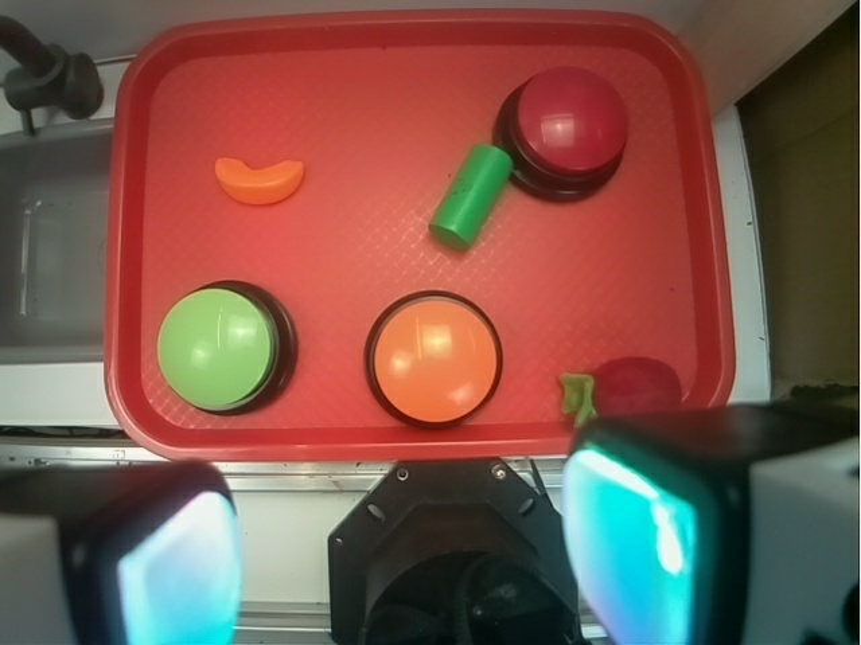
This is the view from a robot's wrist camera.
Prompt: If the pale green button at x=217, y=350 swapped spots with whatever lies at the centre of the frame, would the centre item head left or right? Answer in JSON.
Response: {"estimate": "left"}

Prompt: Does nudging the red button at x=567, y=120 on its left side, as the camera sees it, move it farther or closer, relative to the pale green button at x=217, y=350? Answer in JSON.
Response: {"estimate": "farther"}

